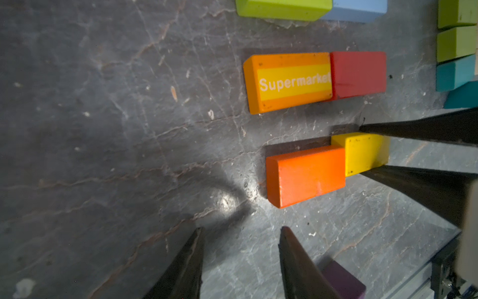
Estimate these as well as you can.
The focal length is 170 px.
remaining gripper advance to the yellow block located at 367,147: 0.056m
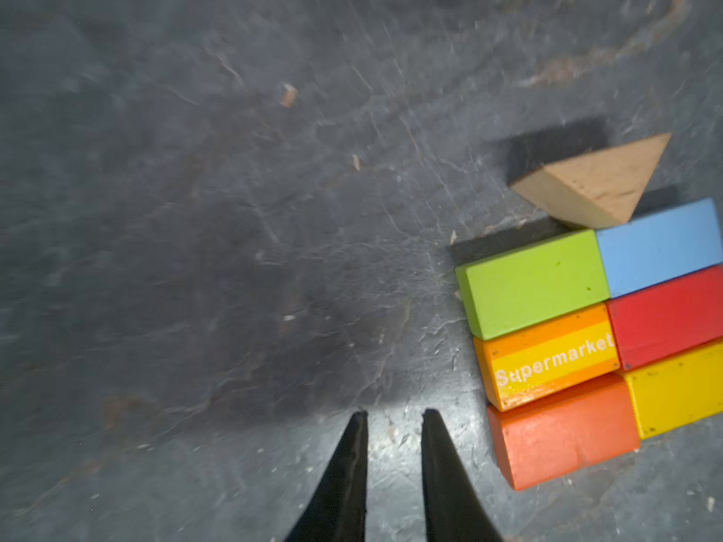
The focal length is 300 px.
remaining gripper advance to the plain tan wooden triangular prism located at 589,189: 0.055m
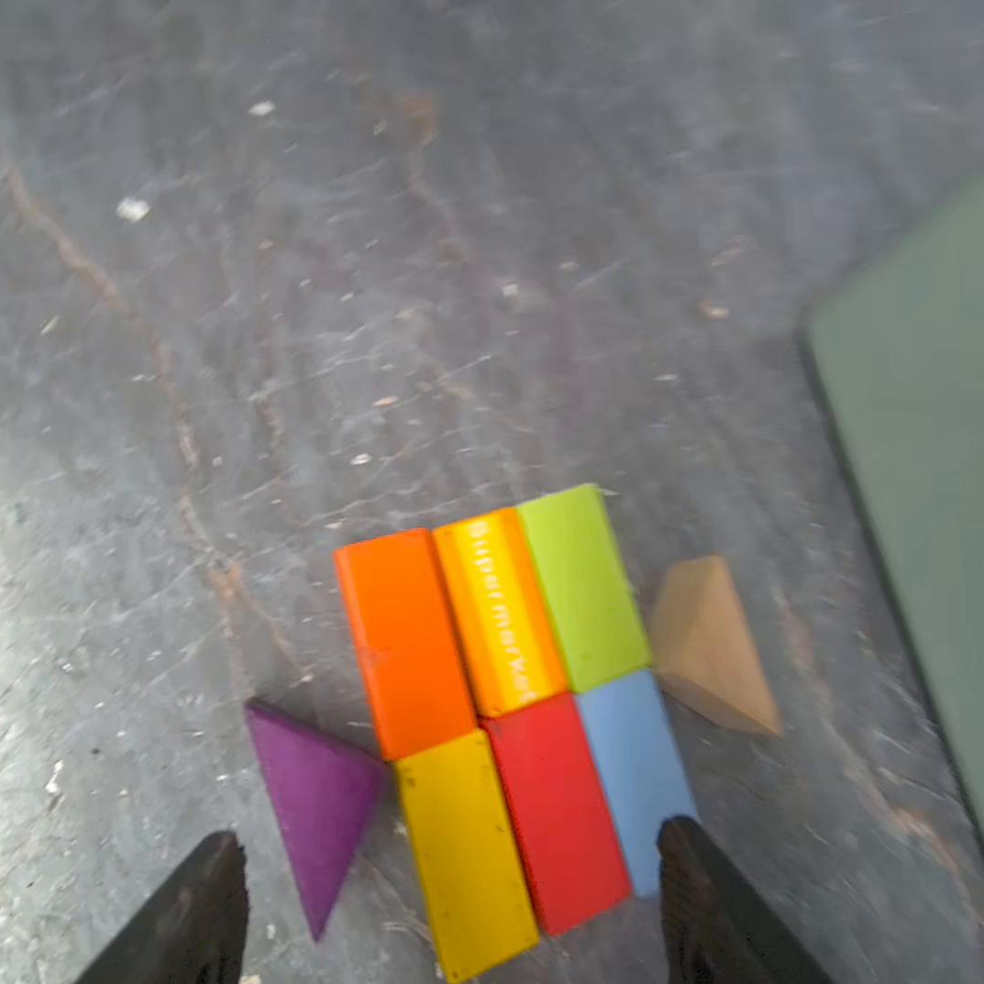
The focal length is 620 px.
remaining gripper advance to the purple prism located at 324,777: 0.056m
